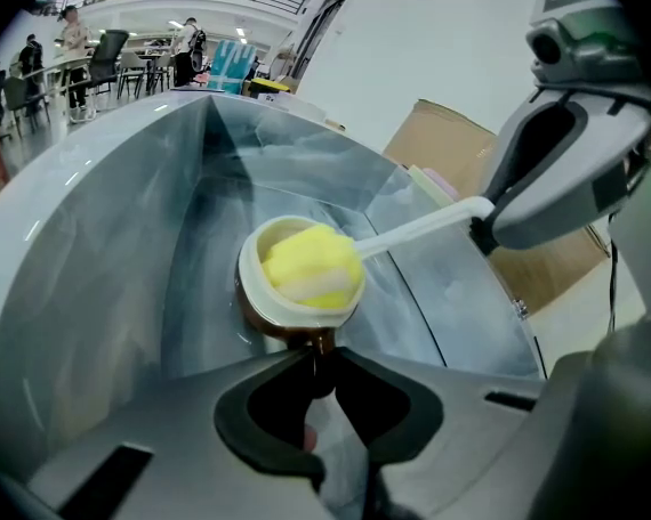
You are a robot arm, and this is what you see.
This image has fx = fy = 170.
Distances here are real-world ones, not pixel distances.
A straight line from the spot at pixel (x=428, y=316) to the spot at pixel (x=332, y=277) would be 24.0 centimeters long.
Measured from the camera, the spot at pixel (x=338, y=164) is 28.0 centimeters away.
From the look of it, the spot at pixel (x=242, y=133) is 19.4 centimeters from the camera.
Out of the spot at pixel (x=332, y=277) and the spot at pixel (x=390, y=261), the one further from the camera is the spot at pixel (x=390, y=261).
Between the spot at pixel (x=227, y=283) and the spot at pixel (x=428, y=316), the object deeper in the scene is the spot at pixel (x=428, y=316).
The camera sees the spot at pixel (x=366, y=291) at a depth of 23.8 centimeters.
